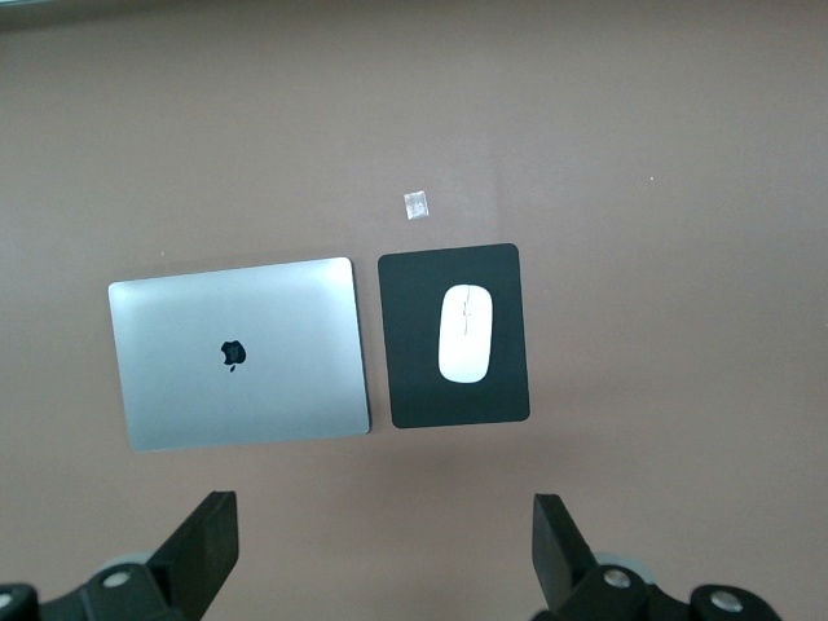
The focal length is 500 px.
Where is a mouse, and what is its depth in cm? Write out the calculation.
Position in the image: (466, 334)
Opposite edges: (462, 382), (469, 284)
Size in the image = √((469 − 462)² + (382 − 284)²) = 98 px
Physical size ≈ 11.4 cm
Depth = focal length × physical size / size in the image = 500 × 11.4 / 98 = 58.2 cm
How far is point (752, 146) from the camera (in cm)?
53.7
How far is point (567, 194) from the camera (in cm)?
55.8
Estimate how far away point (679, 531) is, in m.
0.582
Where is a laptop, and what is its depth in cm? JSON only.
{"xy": [233, 349], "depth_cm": 59.9}
